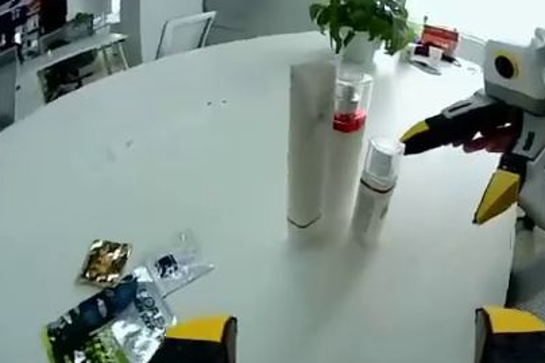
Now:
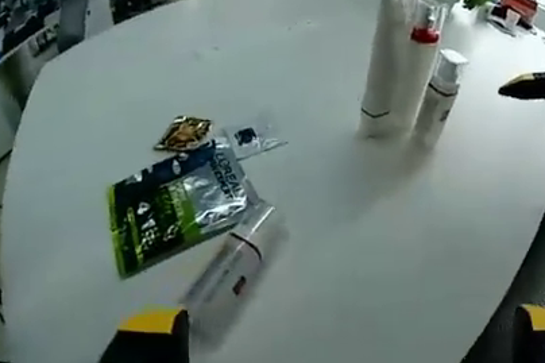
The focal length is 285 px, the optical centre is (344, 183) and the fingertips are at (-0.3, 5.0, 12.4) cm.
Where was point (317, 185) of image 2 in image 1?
[255, 319]
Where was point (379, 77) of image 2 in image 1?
[302, 179]
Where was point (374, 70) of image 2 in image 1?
[294, 173]
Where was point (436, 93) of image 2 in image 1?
[371, 191]
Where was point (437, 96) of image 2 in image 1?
[373, 194]
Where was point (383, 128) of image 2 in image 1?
[316, 231]
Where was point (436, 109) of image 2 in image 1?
[373, 208]
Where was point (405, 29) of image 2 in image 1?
[325, 119]
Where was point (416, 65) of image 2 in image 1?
[341, 155]
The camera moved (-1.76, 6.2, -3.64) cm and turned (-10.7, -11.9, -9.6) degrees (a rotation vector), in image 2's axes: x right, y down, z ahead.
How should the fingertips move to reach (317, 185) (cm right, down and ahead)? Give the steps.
In image 1: (255, 319)
Lens distortion: too large to triangulate
Depth by eye ≈ 28.8 cm
Right of the camera = (x − centre x) × depth ÷ focal length = (317 − 344) × 28.8 ÷ 285 = -2.7 cm
Down from the camera = (y − centre y) × depth ÷ focal length = (185 − 183) × 28.8 ÷ 285 = 0.2 cm
From the fingertips = (right, down, depth) − fingertips = (-2.7, 0.2, 28.8) − (-0.3, 5.0, 12.4) = (-2.4, -4.8, 16.4) cm
Would closing now pinch that exact spot? no
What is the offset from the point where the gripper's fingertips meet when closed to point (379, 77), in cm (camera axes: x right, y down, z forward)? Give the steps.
In image 1: (302, 179)
Lens distortion: too large to triangulate
Depth by eye ≈ 28.1 cm
Right of the camera ≈ 3.7 cm
Down from the camera ≈ -11.0 cm
From the fingertips = (right, down, depth) − fingertips = (3.7, -11.0, 28.1) − (-0.3, 5.0, 12.4) = (4.0, -16.0, 15.7) cm
Would closing now pinch that exact spot? no
